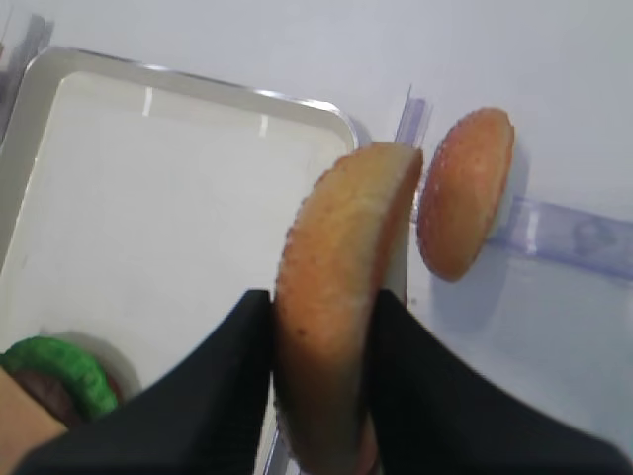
Say which is nearer to the lens: the surface at (229, 215) or the surface at (219, 365).
Looks like the surface at (219, 365).
Quick one: depth of the surface at (194, 93)?
It's roughly 34.4 cm from the lens.
Determine whether the surface at (552, 217) or the surface at (117, 243) is closer to the camera.
That would be the surface at (552, 217).
Estimate depth: the surface at (232, 89).
I'd estimate 32.2 cm.
What's the depth to the surface at (21, 230)?
I'd say 37.0 cm.
Could you work out the distance between the surface at (229, 215) and the surface at (21, 230)?
They're about 16.8 cm apart.
Between the surface at (117, 243) and the surface at (552, 217), what's the distance?
Just about 29.4 cm.
